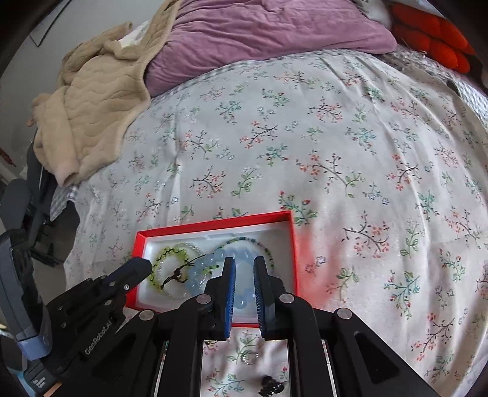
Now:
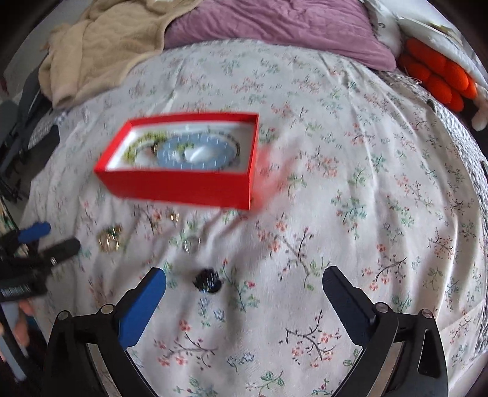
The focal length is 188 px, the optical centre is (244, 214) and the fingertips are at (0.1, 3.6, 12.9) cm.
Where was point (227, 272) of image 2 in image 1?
[287, 378]
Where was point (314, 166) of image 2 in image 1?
[364, 244]
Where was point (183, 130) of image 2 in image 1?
[204, 240]
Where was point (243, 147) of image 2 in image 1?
[278, 255]
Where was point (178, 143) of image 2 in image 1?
[203, 267]
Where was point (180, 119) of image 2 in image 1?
[197, 229]
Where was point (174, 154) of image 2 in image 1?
[203, 282]
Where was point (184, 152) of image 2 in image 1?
[212, 275]
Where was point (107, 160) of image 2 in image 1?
[135, 290]
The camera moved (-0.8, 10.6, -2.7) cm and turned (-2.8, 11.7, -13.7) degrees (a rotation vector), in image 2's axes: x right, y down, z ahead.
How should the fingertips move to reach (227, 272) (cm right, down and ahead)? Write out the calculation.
Match in image 1: (287, 378)
Lens distortion: too large to triangulate
Estimated depth ≈ 16.8 cm
Right of the camera ≈ -1.6 cm
Down from the camera ≈ 5.4 cm
Offset = (right, down, depth) - fingertips = (-1.6, 5.4, 16.8) - (0.1, 3.6, 12.9) = (-1.7, 1.8, 3.9) cm
Between the fingers? no
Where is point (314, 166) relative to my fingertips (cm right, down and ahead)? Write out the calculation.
Match in image 1: (364, 244)
Lens distortion: too large to triangulate
Estimated depth ≈ 21.3 cm
Right of the camera ≈ 8.5 cm
Down from the camera ≈ -5.9 cm
Offset = (right, down, depth) - fingertips = (8.5, -5.9, 21.3) - (0.1, 3.6, 12.9) = (8.4, -9.5, 8.4) cm
Between the fingers? no
